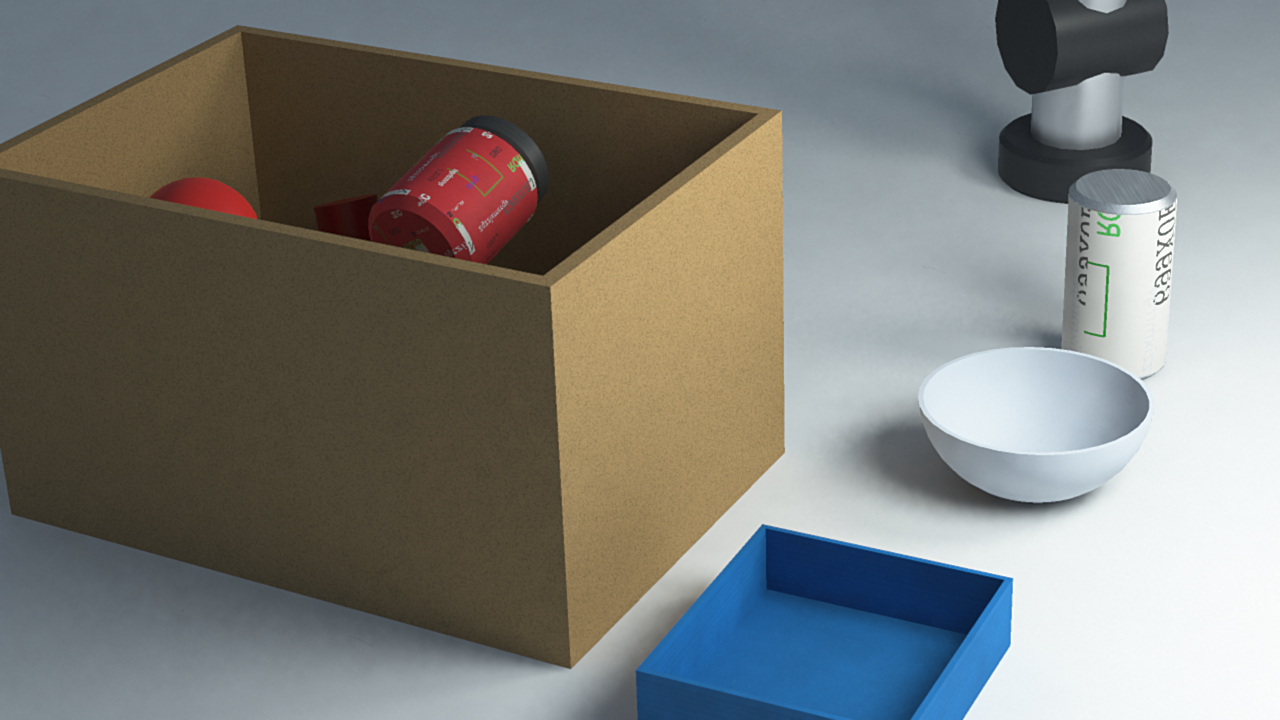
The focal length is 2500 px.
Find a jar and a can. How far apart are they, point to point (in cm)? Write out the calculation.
Jar: pixel (464, 193), depth ≈ 138.6 cm
Can: pixel (1119, 268), depth ≈ 153.4 cm
Difference in the image plane ≈ 39.4 cm
Depth difference = 153.4 - 138.6 = 14.8 cm
Straight-line distance = sqrt(difference in the image plane^2 + depth difference^2) = sqrt(39.4^2 + 14.8^2) = 42.1 cm
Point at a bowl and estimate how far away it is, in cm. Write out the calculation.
Location: (1035, 419)
Edge pixels: (923, 424), (1150, 424)
Apparent span = 1150 - 923 = 227 px
Physical span ≈ 12.8 cm
Depth = focal length * physical span / apparent span = 2500 * 12.8 / 227 = 141.0 cm
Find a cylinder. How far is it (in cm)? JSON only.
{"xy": [346, 216], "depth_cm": 146.3}
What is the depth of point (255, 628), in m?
1.35
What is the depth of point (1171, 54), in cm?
211.1
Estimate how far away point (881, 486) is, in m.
1.47
